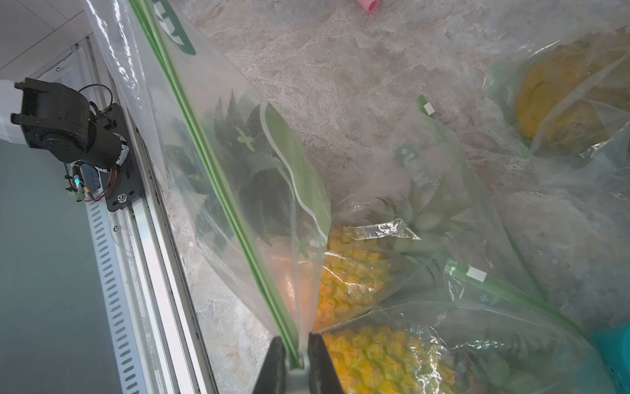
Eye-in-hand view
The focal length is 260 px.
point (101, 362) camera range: 38 centimetres.
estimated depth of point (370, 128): 40 centimetres.
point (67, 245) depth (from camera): 44 centimetres.
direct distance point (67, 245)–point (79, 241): 3 centimetres.
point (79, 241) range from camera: 44 centimetres.
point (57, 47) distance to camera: 55 centimetres.
